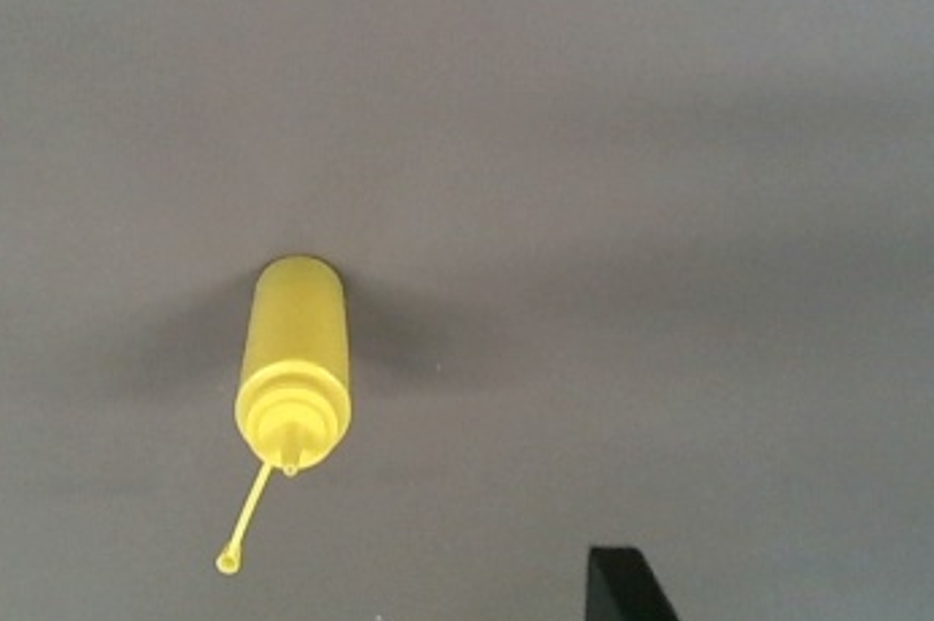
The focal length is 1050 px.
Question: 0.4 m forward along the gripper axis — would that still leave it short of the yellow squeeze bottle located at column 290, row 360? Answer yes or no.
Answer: No.

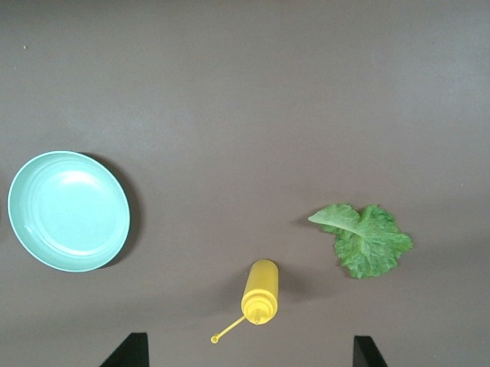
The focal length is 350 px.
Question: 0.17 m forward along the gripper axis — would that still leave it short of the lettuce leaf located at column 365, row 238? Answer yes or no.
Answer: Yes.

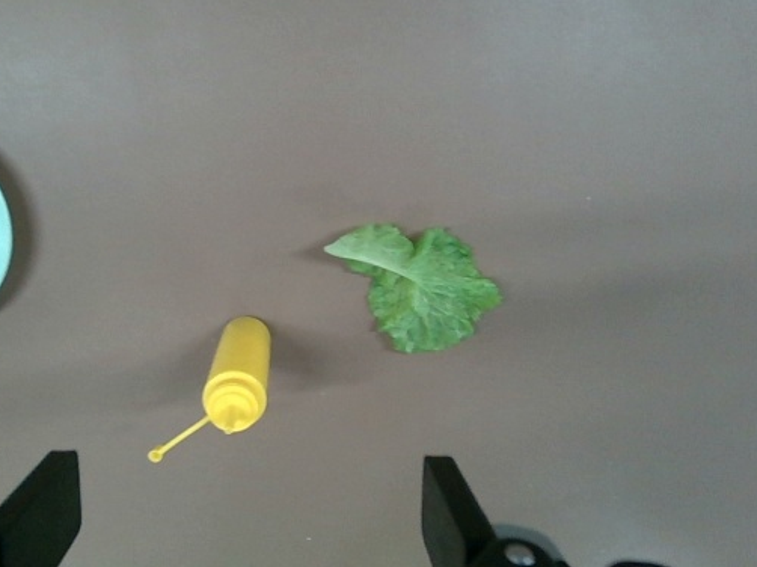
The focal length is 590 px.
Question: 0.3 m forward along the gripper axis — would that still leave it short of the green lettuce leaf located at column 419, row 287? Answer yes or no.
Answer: Yes.

